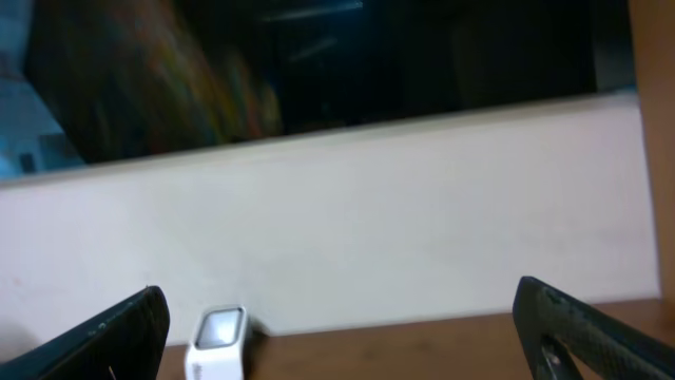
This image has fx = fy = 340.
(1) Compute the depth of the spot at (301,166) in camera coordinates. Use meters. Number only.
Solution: 0.631
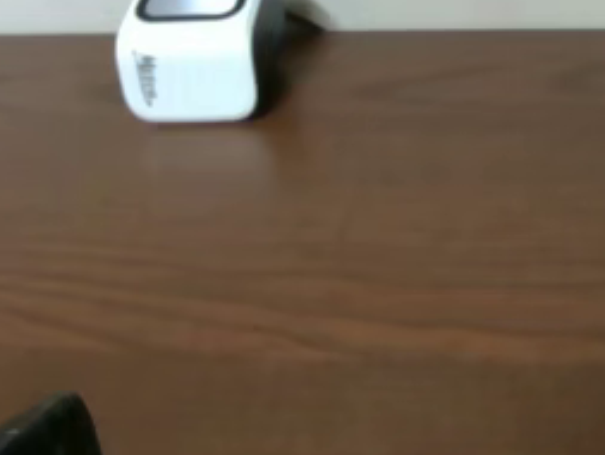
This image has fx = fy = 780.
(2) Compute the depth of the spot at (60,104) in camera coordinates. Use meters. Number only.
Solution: 0.572
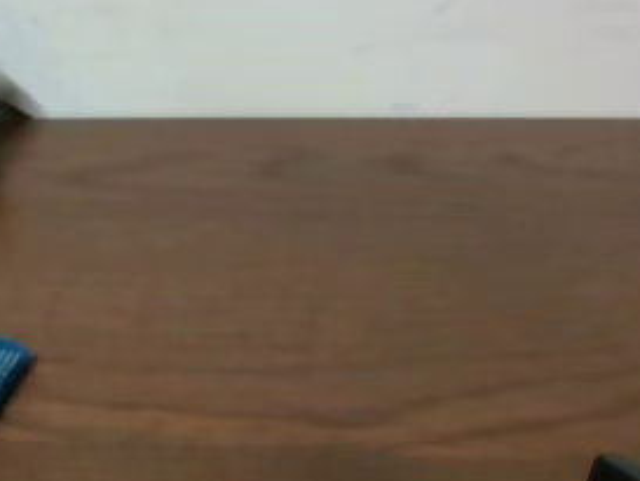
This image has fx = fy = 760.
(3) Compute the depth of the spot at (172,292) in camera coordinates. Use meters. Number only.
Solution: 0.395
